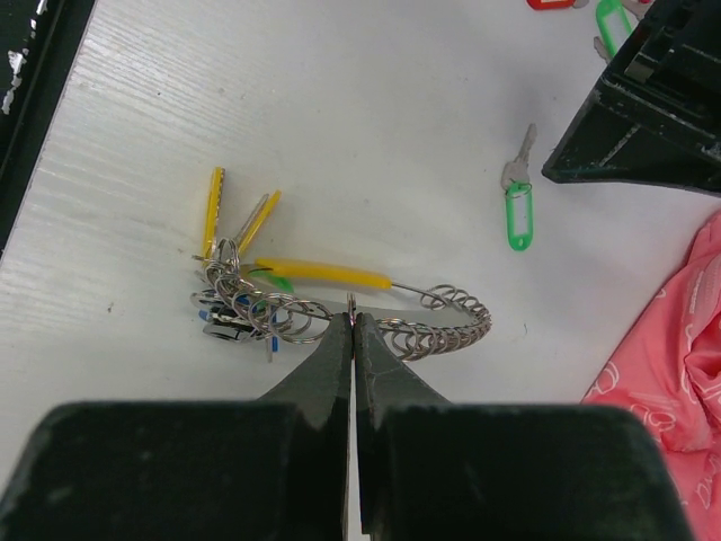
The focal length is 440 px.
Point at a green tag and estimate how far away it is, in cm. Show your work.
Position in the image: (519, 197)
Endpoints: (518, 182), (521, 250)
Size in pixels = sqrt((521 - 518)**2 + (250 - 182)**2) = 68 px
Actual size ~ 4.7 cm
Depth = focal length * actual size / size in pixels = 440 * 4.7 / 68 = 30.4 cm
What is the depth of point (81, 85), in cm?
18.5
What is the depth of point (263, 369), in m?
0.233
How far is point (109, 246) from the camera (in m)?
0.195
